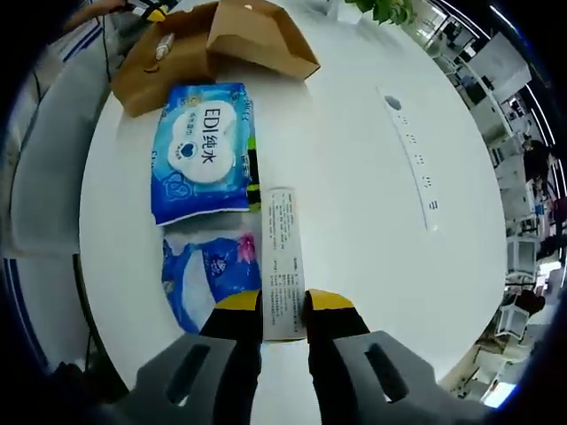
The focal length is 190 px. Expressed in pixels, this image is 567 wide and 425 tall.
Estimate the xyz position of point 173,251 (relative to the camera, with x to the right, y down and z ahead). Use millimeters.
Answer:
(-110, 41, 158)

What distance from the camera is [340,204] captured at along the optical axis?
222 millimetres

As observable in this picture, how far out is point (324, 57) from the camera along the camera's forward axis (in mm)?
285

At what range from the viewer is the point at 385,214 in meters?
0.229

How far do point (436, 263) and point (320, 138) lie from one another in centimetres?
27.9

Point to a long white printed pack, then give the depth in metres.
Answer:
[283,256], 0.126 metres

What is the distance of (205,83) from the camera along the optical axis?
0.204m

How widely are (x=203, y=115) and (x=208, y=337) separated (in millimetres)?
211

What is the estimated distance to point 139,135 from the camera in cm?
20.6

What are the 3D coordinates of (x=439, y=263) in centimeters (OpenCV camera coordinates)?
(26.7, 9.3, 22.8)

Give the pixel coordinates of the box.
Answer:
(213, 43)

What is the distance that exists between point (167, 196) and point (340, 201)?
0.194 meters

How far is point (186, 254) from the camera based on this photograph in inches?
5.53

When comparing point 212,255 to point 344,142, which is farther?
point 344,142

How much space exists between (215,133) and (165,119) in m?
0.079

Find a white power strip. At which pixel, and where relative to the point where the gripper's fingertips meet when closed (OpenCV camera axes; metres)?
(412, 159), offset (0.207, -0.140, 0.129)

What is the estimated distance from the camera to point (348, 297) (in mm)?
201

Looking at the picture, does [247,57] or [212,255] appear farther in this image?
[247,57]

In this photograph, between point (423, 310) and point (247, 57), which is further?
point (423, 310)

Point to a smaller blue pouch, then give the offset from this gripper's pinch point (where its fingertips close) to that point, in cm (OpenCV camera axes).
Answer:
(213, 274), offset (-6.9, -0.2, 1.0)

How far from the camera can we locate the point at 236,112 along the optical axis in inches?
7.48
